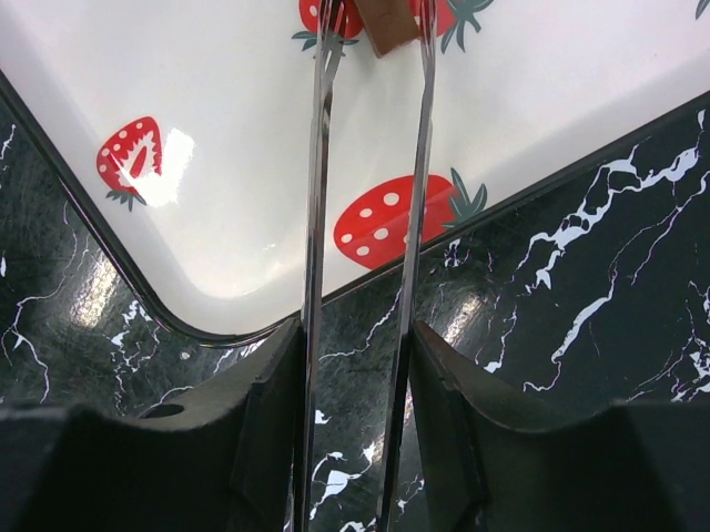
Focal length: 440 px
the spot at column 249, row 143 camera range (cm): 21
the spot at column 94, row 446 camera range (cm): 4
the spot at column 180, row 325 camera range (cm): 22
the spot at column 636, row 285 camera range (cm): 25
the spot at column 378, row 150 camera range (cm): 22
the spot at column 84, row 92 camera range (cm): 20
